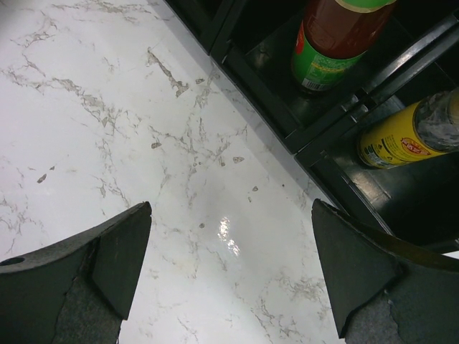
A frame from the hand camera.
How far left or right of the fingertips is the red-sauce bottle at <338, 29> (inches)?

2.6 in to the right

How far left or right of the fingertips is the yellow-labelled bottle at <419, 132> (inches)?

4.5 in to the right

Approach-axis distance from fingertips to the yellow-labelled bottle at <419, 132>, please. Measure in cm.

4.5 cm

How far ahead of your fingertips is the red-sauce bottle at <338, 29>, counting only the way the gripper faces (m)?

0.093 m

